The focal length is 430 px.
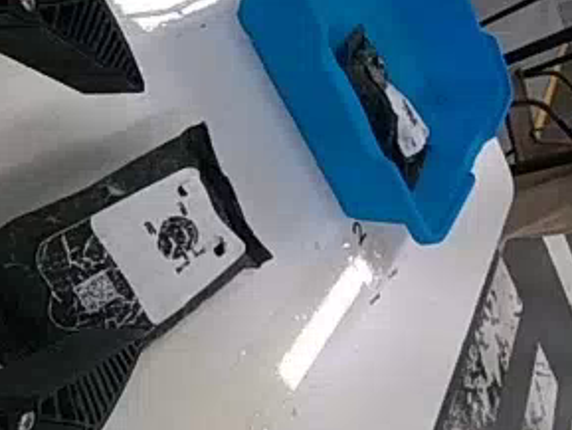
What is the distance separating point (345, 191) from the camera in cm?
33.4

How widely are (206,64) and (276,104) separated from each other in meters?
0.061

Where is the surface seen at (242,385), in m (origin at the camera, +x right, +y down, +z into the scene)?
(-0.026, 0.101, 0.256)

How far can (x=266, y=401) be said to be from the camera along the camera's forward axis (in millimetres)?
265

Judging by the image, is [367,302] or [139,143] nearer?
[139,143]

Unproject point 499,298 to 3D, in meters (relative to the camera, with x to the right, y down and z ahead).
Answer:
(1.232, 0.479, 2.436)

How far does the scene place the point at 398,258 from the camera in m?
0.396

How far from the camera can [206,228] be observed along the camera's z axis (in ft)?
0.736

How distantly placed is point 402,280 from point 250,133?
0.661 feet

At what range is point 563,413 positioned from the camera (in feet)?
9.323

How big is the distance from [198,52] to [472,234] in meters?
0.397

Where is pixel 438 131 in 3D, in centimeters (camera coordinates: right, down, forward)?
(16.5, -9.0, 45.8)

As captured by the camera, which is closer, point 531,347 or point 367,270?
point 367,270

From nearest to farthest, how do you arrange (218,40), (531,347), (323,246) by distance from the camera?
1. (218,40)
2. (323,246)
3. (531,347)

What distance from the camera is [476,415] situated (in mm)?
1997

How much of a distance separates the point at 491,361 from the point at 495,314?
0.272 meters

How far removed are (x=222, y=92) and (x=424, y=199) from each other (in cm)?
18.5

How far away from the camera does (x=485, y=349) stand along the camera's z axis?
2189 millimetres

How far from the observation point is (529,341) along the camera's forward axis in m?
2.637

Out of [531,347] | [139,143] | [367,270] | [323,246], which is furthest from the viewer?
[531,347]

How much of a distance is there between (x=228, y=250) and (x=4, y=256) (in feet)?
0.333

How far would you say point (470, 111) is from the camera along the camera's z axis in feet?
1.560

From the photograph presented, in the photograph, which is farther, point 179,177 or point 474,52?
point 474,52
